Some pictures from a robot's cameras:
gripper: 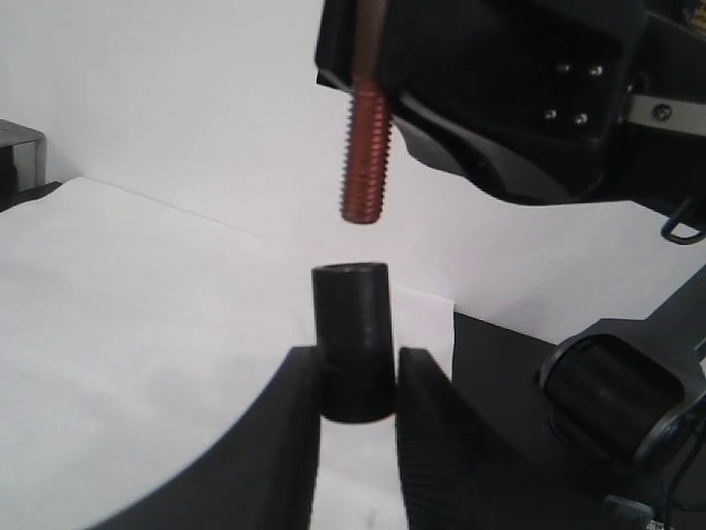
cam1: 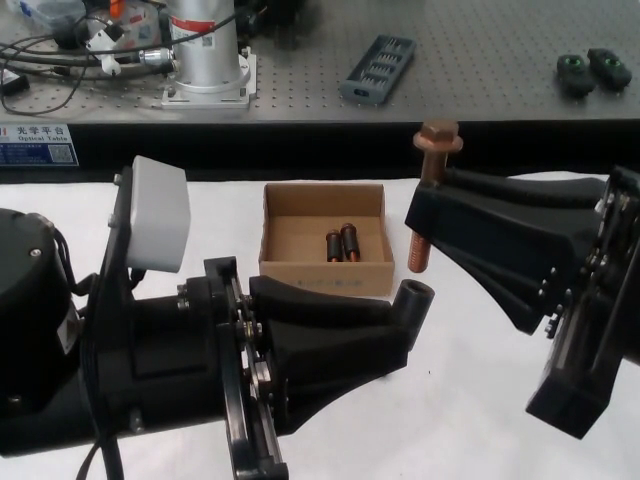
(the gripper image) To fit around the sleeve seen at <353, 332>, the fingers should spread 1.7cm.
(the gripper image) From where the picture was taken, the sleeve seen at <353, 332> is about 11.5cm away.
